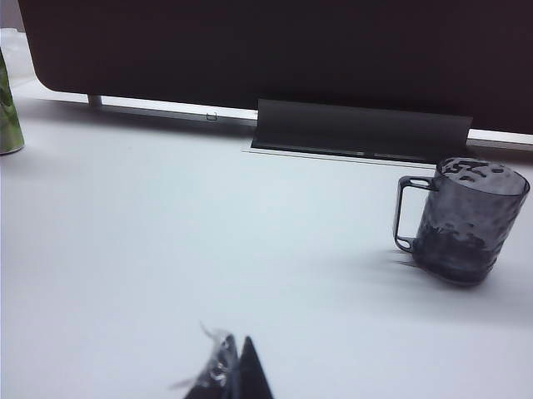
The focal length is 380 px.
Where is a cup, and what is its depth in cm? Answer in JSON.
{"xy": [463, 219], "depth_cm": 32.8}
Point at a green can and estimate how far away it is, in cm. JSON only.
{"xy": [7, 108], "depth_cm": 49.5}
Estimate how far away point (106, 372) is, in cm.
25.5
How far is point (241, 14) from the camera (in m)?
0.609
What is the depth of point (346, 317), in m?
0.312
